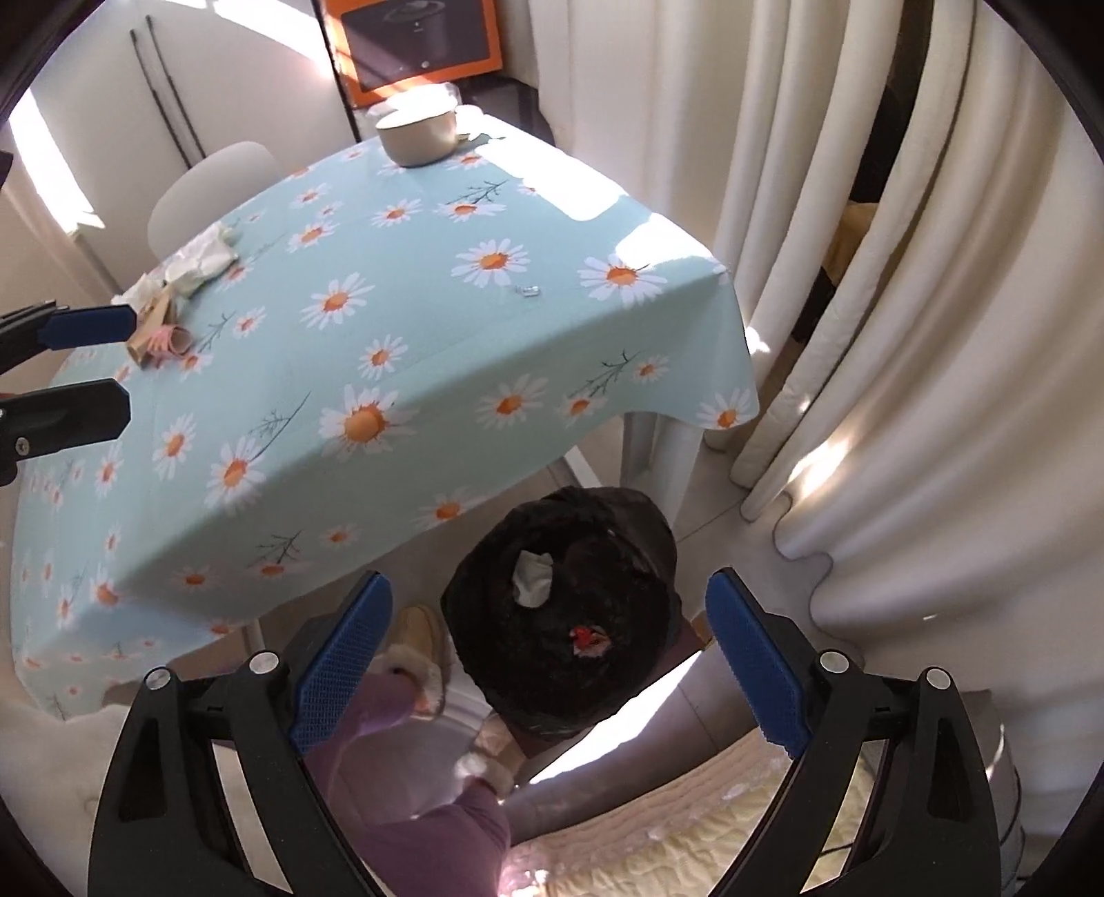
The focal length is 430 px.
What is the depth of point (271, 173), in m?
0.692
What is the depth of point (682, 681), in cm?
76.9
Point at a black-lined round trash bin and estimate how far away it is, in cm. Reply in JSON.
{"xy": [559, 622], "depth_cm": 55.6}
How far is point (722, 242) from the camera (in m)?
0.601
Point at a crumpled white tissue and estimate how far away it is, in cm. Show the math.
Location: (533, 578)
Edge pixels: (527, 608), (535, 553)
Size in the image = √((535 - 527)² + (608 - 553)²) = 56 px
True size ≈ 7.7 cm
Depth = focal length · true size / size in the image = 430 · 7.7 / 56 = 59.1 cm
